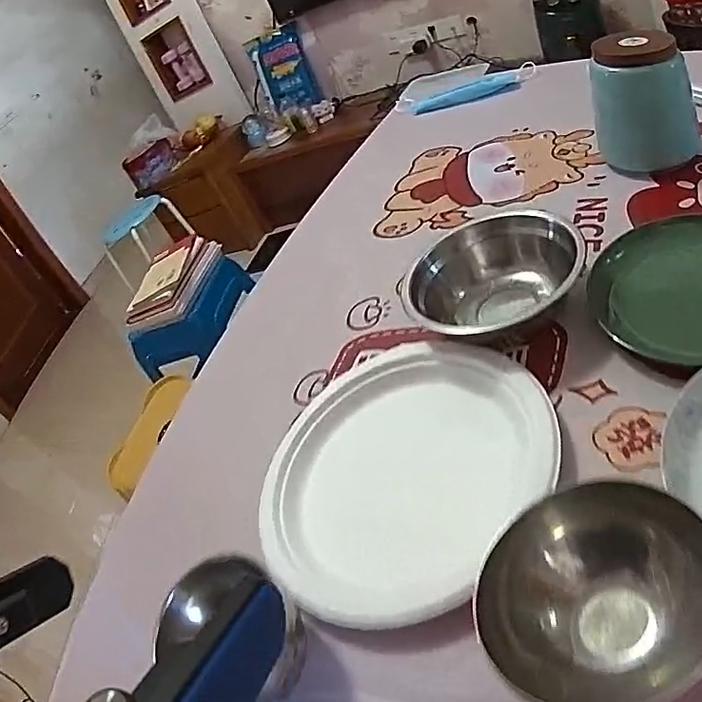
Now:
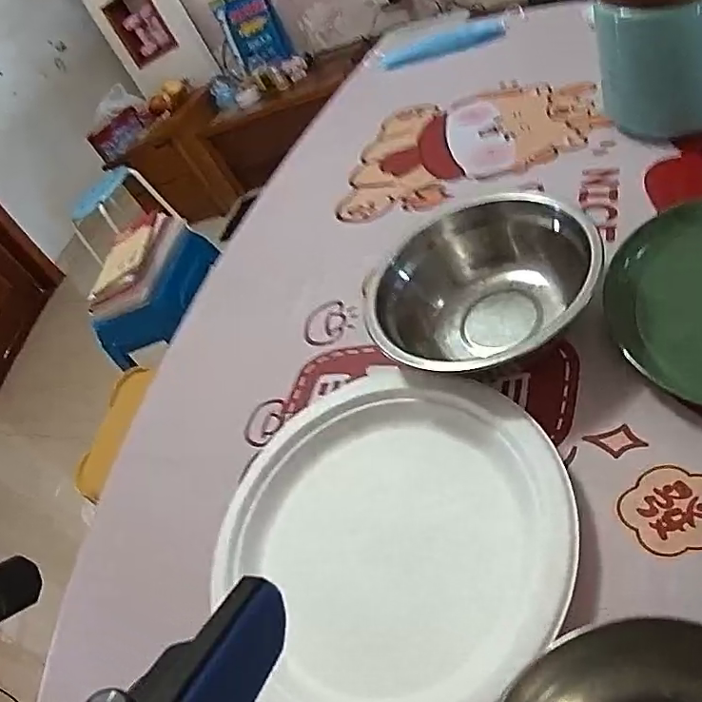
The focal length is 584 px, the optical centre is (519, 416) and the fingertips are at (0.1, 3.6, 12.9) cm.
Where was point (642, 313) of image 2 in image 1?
[616, 298]
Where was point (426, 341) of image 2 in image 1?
[449, 318]
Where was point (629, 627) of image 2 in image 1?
[590, 487]
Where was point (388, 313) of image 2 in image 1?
[420, 297]
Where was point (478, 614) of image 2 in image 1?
[479, 514]
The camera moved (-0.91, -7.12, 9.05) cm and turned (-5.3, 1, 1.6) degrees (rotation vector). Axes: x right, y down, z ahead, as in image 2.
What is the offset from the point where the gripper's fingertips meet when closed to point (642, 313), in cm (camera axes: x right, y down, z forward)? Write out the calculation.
Match in image 1: (616, 298)
Lens distortion: small
With the camera's turn undone = (616, 298) rotated by (5.3, -1, -1.6) degrees = (604, 238)
Parallax in y = 238 − 313 = -75 px
Pixels from centre = 238 − 416 = -178 px
Depth = (focal length × move down − pixels from centre × move ahead) ÷ parallax = (584 × (-7.12) − (-178) × 9.05) ÷ (-75) = (-4158.08 − (-1610.9)) ÷ (-75) = -2547.18 ÷ (-75) = 34.0 cm
Right of the camera ≈ 7.4 cm
Down from the camera ≈ -6.1 cm
From the fingertips = (right, down, depth) − fingertips = (7.4, -6.1, 34.0) − (0.1, 3.6, 12.9) = (7.3, -9.7, 21.1) cm
Between the fingers? no
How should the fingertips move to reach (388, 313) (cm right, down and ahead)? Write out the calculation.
Match in image 1: (420, 297)
Lens distortion: small
With the camera's turn undone = (420, 297) rotated by (5.3, -1, -1.6) degrees = (403, 242)
Parallax in y = 242 − 313 = -71 px
Pixels from centre = 242 − 416 = -174 px
Depth = (focal length × move down − pixels from centre × move ahead) ÷ parallax = (584 × (-7.12) − (-174) × 9.05) ÷ (-71) = (-4158.08 − (-1574.7)) ÷ (-71) = -2583.38 ÷ (-71) = 36.4 cm
Right of the camera ≈ -8.4 cm
Down from the camera ≈ -6.6 cm
From the fingertips = (right, down, depth) − fingertips = (-8.4, -6.6, 36.4) − (0.1, 3.6, 12.9) = (-8.5, -10.2, 23.5) cm
Between the fingers? no
